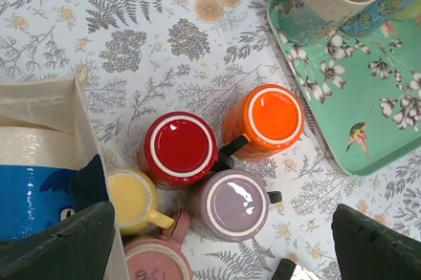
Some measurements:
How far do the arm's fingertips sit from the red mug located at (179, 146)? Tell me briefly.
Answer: roughly 27.2 centimeters
